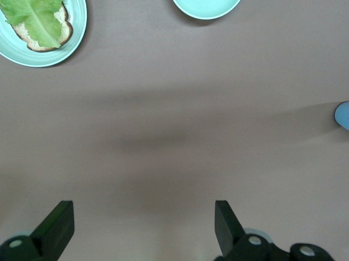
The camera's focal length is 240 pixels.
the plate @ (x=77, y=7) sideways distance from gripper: Left by 14.1 cm
